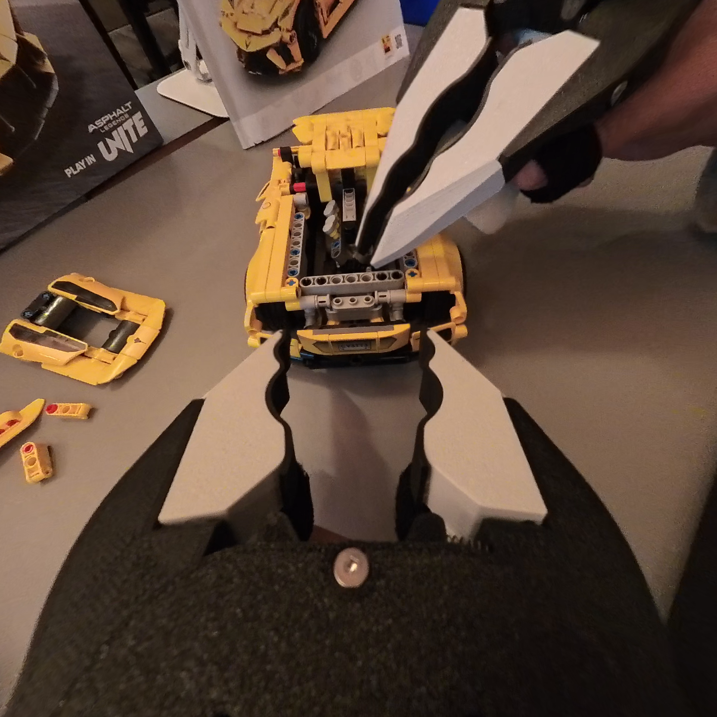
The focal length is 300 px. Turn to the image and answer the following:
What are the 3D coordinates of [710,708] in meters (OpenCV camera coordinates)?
(0.120, 0.119, 0.102)

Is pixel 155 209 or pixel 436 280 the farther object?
pixel 155 209

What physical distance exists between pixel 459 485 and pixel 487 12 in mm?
176

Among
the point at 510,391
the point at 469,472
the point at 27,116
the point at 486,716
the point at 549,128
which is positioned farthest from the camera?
the point at 27,116

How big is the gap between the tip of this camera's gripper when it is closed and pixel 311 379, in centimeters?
5.3

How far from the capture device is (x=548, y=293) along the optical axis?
8.04 inches

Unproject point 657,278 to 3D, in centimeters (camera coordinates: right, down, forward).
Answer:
(20.2, -5.4, 20.3)

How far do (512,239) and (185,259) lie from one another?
0.26 m

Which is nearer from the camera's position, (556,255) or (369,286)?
(369,286)

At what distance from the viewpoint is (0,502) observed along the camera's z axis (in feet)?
0.55

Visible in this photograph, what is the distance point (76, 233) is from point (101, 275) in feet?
0.23

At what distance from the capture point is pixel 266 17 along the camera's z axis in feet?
0.88

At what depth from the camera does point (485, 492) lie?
65 mm

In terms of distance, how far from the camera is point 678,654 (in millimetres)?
114

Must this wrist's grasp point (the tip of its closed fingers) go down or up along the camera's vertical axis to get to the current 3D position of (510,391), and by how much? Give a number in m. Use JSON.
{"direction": "down", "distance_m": 0.034}

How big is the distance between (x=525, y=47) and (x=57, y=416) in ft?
0.97

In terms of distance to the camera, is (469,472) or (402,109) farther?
(402,109)

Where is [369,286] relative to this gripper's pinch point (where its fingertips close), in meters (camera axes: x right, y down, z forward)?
(0.006, -0.023, 0.003)

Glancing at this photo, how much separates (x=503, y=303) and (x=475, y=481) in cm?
16.7

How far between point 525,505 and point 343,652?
1.73 inches

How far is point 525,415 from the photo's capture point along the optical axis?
8.6cm

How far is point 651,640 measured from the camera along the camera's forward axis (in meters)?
0.04

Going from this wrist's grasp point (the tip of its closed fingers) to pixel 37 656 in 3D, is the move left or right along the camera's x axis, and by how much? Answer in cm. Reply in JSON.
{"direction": "left", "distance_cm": 4.7}

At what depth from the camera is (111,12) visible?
191.7 cm

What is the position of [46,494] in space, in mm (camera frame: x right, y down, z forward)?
(-173, 76, 167)

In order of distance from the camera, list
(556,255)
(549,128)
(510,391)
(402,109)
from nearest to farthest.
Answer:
1. (549,128)
2. (402,109)
3. (510,391)
4. (556,255)

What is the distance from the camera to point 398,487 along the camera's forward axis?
155mm
